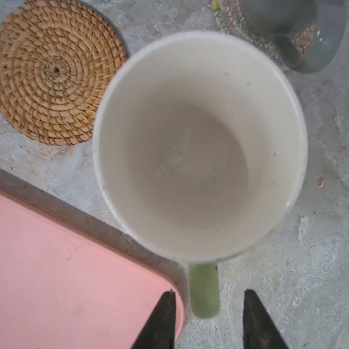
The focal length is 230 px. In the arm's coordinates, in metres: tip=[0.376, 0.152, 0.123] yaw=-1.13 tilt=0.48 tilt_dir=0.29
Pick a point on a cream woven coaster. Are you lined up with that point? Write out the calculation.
Cream woven coaster: pixel (227, 14)
Going straight down, the gripper lands at: (192, 234)
Error right in the picture: about 0.029 m
Error up in the picture: about 0.171 m
Picture right, in the arm's axes = (cos(yaw), sin(yaw)) = (cos(-1.13), sin(-1.13)) = (0.427, -0.904)
Picture up, in the arm's axes = (-sin(yaw), cos(yaw)) = (0.904, 0.427)
Move = error right * picture right + error up * picture up = 0.029 * (0.427, -0.904) + 0.171 * (0.904, 0.427) = (0.167, 0.047) m
New position = tip + move = (0.376, 0.152) + (0.167, 0.047) = (0.543, 0.199) m
Length of the move = sqrt(0.167^2 + 0.047^2) = 0.173 m
Lined up (within 0.02 m)? 0.173 >= 0.02, so no
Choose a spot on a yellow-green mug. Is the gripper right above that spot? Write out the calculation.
Yellow-green mug: pixel (200, 145)
Going straight down, the gripper lands at: (192, 234)
Error right in the picture: about 0.006 m
Error up in the picture: about 0.070 m
Picture right, in the arm's axes = (cos(yaw), sin(yaw)) = (cos(-1.13), sin(-1.13)) = (0.427, -0.904)
Picture up, in the arm's axes = (-sin(yaw), cos(yaw)) = (0.904, 0.427)
Move = error right * picture right + error up * picture up = 0.006 * (0.427, -0.904) + 0.070 * (0.904, 0.427) = (0.066, 0.024) m
New position = tip + move = (0.376, 0.152) + (0.066, 0.024) = (0.442, 0.176) m
Length of the move = sqrt(0.066^2 + 0.024^2) = 0.070 m
Lined up (within 0.02 m)? 0.070 >= 0.02, so no
